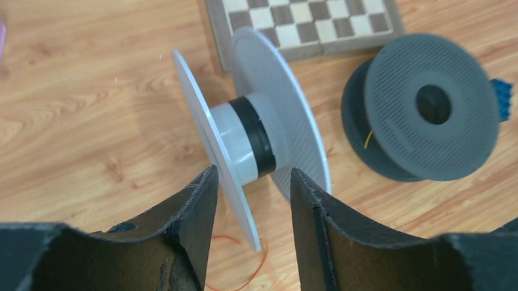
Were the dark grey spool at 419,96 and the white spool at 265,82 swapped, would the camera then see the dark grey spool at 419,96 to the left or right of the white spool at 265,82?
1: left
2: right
1: left
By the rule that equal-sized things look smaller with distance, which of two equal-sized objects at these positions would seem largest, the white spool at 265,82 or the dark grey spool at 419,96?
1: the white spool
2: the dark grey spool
1: the white spool
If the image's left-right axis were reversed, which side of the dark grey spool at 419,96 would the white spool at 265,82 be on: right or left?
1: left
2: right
2: right
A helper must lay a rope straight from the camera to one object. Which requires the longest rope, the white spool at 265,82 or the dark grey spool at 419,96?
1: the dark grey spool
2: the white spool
1: the dark grey spool
